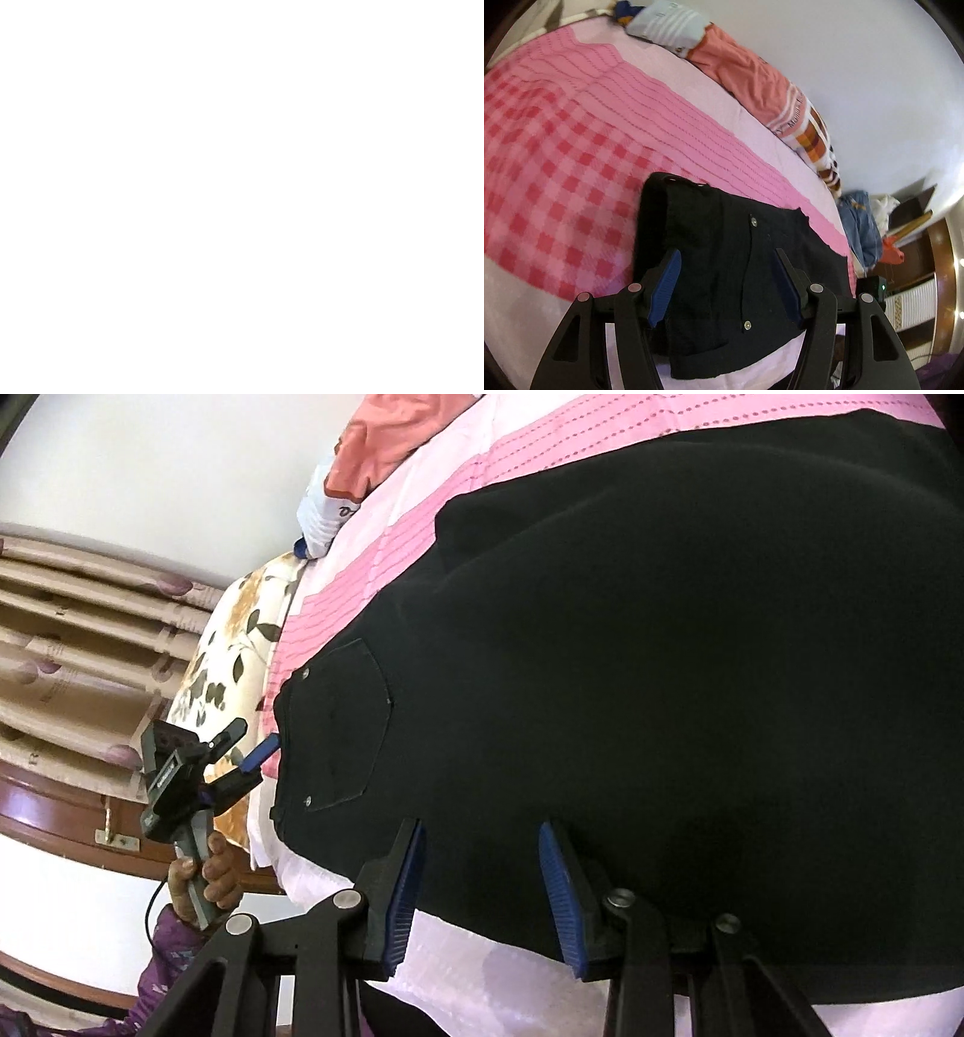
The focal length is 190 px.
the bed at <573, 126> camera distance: 5 in
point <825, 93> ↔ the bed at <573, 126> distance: 27 in
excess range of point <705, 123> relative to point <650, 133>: 3 in
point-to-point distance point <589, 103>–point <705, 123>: 7 in
